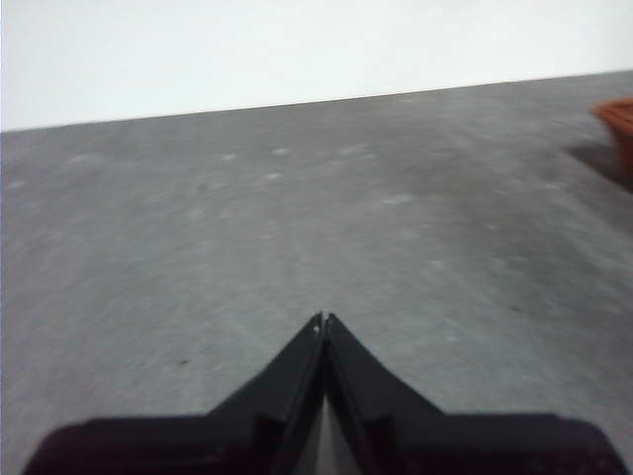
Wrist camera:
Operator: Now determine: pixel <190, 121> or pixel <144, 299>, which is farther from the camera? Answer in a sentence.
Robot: Comparing how far pixel <190, 121> and pixel <144, 299> are from the camera, the farther is pixel <190, 121>.
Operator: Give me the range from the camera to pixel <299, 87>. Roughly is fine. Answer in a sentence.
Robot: Looking through the camera, pixel <299, 87> is about 701 mm away.
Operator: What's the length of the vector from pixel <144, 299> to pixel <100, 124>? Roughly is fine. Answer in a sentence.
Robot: Pixel <100, 124> lies at a distance from pixel <144, 299> of about 444 mm.
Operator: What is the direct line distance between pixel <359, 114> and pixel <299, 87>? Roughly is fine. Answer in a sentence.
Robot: The direct distance between pixel <359, 114> and pixel <299, 87> works out to 114 mm.
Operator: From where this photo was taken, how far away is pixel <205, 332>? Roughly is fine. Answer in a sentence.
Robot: The distance from the camera to pixel <205, 332> comes out to 293 mm.
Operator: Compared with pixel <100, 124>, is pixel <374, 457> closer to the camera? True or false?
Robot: True.
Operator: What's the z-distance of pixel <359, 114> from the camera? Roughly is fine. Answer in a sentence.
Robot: The camera sees pixel <359, 114> at a depth of 657 mm.
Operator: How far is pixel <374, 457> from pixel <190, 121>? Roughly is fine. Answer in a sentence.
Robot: The actual distance between pixel <374, 457> and pixel <190, 121> is close to 657 mm.
